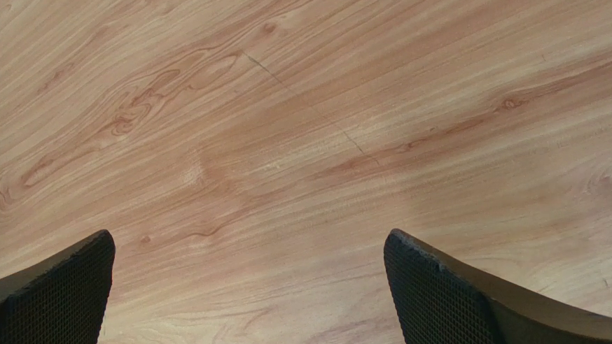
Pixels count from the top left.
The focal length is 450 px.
Query: the depth at the surface at (289, 337)?
Result: approx. 28.3 centimetres
Query: Work out how far the surface at (189, 105) is from the camera's viewpoint.
Result: approx. 33.4 centimetres
Query: Distance of the surface at (131, 248) from the lens?
Result: approx. 34.3 centimetres
Query: Can you measure the surface at (278, 234) to the surface at (289, 337)?
Result: approx. 6.5 centimetres
Query: Estimate how far from the lens the surface at (278, 234) is.
Result: approx. 29.4 centimetres
